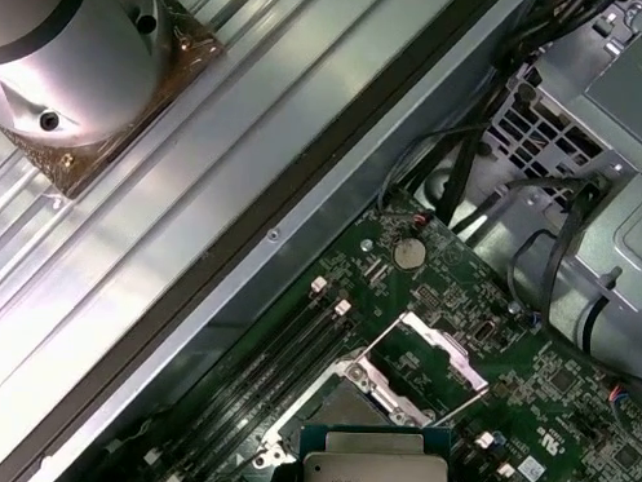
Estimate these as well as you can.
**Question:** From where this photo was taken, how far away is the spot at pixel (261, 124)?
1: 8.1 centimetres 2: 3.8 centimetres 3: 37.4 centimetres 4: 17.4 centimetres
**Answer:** 3: 37.4 centimetres

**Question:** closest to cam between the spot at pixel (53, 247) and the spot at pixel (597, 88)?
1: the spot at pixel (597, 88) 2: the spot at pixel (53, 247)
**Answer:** 1: the spot at pixel (597, 88)

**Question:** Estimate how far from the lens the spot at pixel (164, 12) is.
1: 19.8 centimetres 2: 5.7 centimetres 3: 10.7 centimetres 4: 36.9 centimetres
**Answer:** 4: 36.9 centimetres

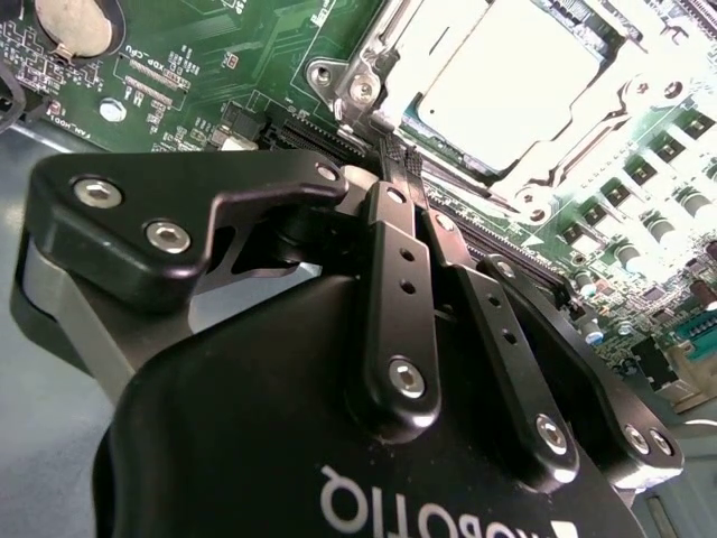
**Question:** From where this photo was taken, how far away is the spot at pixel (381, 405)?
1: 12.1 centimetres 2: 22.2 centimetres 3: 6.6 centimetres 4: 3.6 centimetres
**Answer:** 3: 6.6 centimetres

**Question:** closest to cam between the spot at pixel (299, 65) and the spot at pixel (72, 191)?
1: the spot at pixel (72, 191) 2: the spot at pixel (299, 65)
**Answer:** 1: the spot at pixel (72, 191)

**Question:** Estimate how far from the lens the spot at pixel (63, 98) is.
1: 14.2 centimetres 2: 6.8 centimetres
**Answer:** 1: 14.2 centimetres

